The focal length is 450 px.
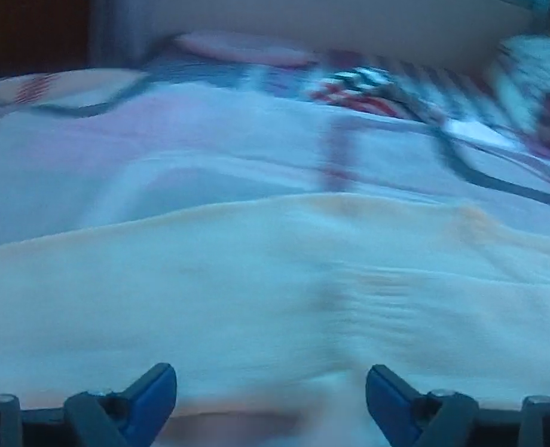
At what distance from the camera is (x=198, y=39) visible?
5.147 feet

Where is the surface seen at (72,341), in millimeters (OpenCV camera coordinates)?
(-94, 53, 186)

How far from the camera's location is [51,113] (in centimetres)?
38.1

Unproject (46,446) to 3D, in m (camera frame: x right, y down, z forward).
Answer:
(-0.052, 0.049, 0.081)

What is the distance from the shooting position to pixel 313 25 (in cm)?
174.7

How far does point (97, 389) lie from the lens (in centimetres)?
16.8

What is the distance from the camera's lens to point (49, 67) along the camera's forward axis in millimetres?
1910

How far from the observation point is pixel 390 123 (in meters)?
0.439

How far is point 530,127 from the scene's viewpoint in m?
1.239

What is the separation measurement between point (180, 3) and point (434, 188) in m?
1.754

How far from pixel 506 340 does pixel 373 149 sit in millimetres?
222

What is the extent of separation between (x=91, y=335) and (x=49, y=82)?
0.368 m

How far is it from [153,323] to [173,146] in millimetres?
185

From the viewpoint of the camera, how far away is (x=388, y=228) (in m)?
0.284

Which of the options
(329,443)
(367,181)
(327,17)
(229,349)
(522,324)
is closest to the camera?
(329,443)

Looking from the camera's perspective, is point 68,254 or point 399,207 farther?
point 399,207

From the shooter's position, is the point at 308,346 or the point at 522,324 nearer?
the point at 308,346

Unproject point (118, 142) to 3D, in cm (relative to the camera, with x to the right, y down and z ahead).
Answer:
(-12.8, -6.9, 34.7)

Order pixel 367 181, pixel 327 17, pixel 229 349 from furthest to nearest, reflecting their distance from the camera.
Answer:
pixel 327 17, pixel 367 181, pixel 229 349

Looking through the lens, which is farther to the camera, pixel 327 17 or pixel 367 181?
pixel 327 17

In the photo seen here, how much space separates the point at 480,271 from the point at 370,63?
1567 mm

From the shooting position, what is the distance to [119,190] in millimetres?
290

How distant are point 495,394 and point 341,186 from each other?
0.192 meters
